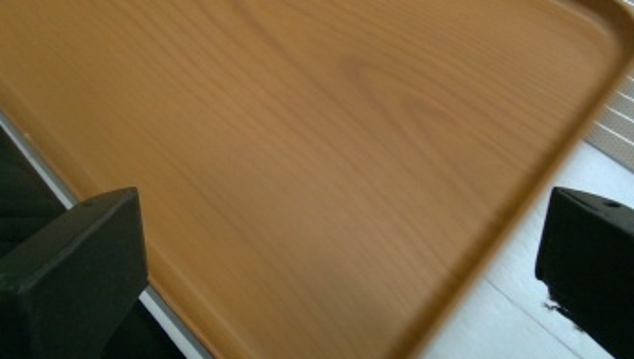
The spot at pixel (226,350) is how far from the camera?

152 millimetres

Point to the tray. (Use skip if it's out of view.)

(283,123)

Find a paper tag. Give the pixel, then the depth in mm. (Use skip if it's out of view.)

skip

